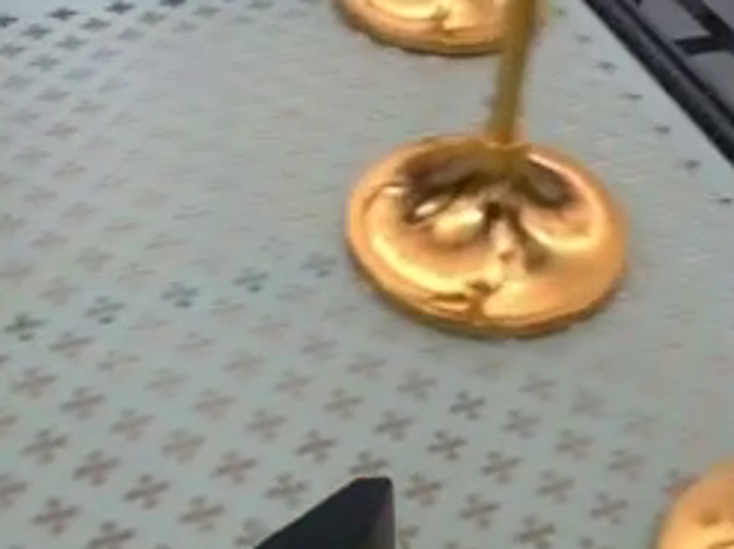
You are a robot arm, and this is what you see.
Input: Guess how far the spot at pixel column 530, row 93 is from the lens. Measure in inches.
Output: ~10.9 inches
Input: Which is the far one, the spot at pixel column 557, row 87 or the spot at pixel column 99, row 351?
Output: The spot at pixel column 557, row 87
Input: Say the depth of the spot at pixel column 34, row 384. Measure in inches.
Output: ~7.7 inches
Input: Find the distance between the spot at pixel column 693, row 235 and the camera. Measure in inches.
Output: ~9.2 inches
